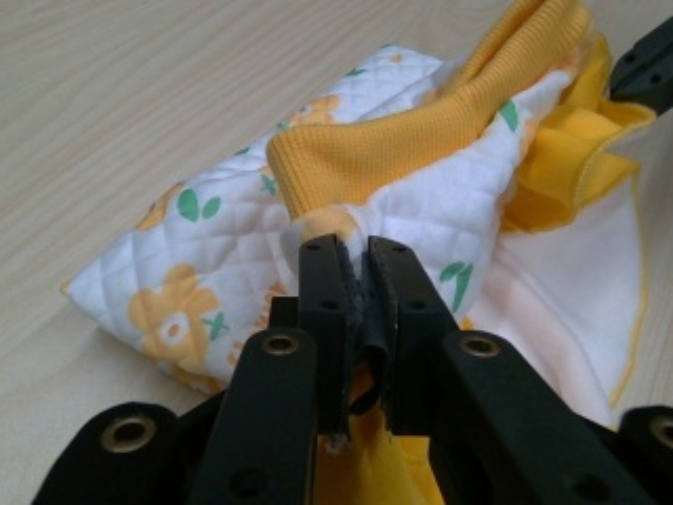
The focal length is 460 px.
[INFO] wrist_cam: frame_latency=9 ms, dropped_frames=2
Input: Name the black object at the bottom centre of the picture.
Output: A robot gripper
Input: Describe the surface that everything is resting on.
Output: A pale wood-grain surface
Input: How much farther than point 133,320 is point 657,72 from the camera?
Output: 2.2 centimetres.
Input: Point 570,93 and point 631,257: which one is nearer to the camera?
Output: Point 570,93.
Input: Tell which is farther away: point 217,78 or the white quilted garment seen at 215,243.
Output: Point 217,78.
Input: Going by depth from the camera, is point 114,421 the nearer one relative to point 70,400? (yes/no)
Output: Yes.
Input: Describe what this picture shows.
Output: A black gripper is holding a white quilted garment with orange flowers and yellow ribbed trim, on a pale wood-grain surface.
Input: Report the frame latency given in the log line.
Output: The frame latency is 9 ms.
